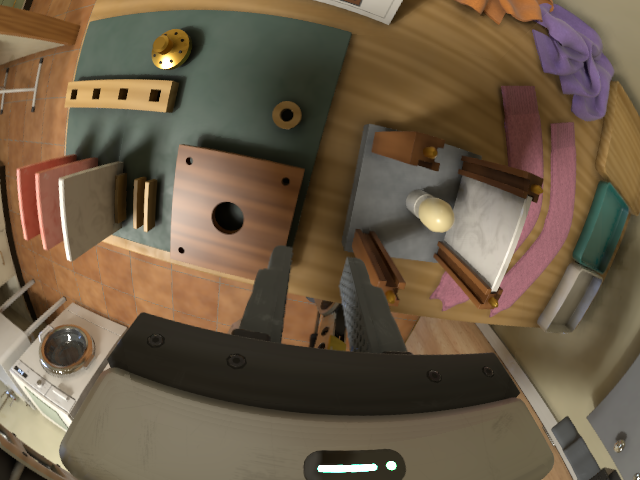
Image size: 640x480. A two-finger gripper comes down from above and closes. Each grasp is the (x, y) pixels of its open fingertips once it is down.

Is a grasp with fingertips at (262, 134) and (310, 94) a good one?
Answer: Yes

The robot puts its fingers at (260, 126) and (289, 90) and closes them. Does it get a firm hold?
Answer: No

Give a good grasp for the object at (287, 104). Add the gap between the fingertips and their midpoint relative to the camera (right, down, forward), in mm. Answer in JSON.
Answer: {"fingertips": [[271, 133], [303, 99]], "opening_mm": 54, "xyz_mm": [-37, -142, 278]}

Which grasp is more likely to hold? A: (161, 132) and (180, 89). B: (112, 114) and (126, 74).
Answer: B

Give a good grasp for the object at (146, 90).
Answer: [[111, 115], [119, 73]]

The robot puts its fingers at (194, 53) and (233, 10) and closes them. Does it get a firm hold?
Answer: No

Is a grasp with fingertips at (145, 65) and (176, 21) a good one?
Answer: No

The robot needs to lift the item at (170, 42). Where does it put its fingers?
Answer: [[149, 66], [196, 34]]

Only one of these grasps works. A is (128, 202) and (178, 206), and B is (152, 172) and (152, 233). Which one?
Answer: B

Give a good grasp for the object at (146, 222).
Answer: [[151, 233], [154, 172]]

